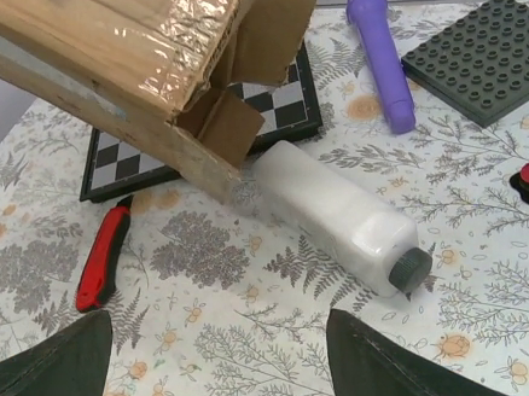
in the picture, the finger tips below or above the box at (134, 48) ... below
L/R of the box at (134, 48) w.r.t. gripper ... left
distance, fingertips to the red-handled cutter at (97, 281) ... 15.6in
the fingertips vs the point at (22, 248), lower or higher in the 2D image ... lower
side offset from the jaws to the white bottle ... 4.5in right
